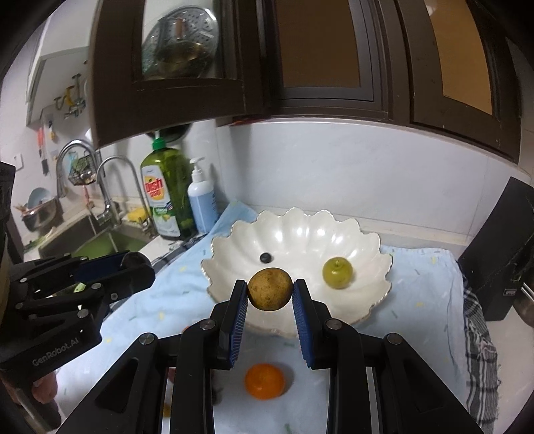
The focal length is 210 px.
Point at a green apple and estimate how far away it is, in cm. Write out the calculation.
Position in the image: (336, 271)
Opposite edges: (338, 256), (338, 289)
Span in pixels = 289 − 256 = 33 px
True span ≈ 4.9 cm
Depth = focal length × true span ÷ span in pixels = 210 × 4.9 ÷ 33 = 31.2 cm
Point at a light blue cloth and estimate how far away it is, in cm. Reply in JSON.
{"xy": [421, 300], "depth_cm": 25.4}
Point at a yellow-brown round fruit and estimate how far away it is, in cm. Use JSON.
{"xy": [270, 288], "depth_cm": 10.9}
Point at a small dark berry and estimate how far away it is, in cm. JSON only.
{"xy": [266, 257], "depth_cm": 37.0}
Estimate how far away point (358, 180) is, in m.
0.36
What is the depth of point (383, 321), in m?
0.24
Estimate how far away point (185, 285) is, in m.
0.33
